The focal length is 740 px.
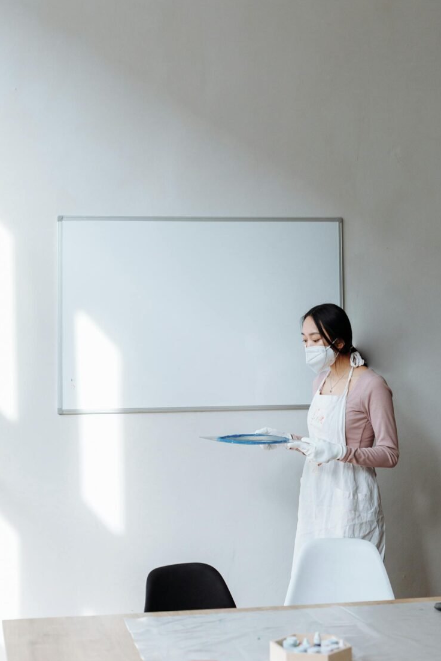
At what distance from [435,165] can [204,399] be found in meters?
1.48

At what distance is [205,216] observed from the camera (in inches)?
123

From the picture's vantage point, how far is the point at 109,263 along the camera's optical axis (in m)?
3.05

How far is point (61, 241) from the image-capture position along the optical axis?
3016mm

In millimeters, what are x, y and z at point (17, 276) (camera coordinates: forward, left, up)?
(3002, 831, 221)

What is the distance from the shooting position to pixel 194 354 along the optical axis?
3080 millimetres

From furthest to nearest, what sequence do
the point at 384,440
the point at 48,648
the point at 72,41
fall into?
the point at 72,41 > the point at 384,440 > the point at 48,648

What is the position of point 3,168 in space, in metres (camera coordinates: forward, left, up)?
(3.01, 0.89, 0.66)

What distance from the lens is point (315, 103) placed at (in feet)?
10.6

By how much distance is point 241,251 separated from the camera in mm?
3142

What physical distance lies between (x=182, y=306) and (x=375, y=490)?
3.52 feet

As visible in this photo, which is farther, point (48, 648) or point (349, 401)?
point (349, 401)

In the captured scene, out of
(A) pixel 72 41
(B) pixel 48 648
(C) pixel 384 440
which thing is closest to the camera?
(B) pixel 48 648

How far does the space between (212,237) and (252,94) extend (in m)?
0.66

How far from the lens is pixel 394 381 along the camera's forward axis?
3235 millimetres

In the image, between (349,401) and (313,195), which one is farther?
(313,195)

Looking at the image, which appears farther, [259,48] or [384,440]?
[259,48]

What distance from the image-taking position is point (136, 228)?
10.1ft

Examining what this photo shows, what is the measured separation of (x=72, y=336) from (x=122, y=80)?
110cm

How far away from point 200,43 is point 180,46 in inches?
3.4

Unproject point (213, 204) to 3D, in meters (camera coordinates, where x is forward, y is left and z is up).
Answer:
(3.13, 0.03, 0.54)

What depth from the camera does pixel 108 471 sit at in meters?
3.01

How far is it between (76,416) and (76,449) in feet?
0.44
